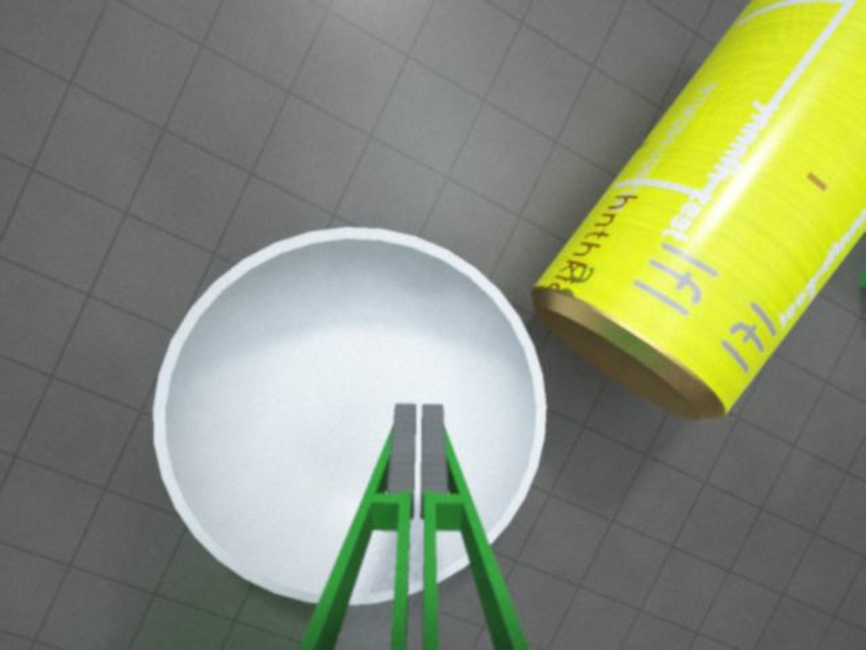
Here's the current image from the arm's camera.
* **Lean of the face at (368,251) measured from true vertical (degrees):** 24°
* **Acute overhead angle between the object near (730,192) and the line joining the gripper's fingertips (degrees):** 54°
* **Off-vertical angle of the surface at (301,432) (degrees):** 90°
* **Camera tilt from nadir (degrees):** 9°
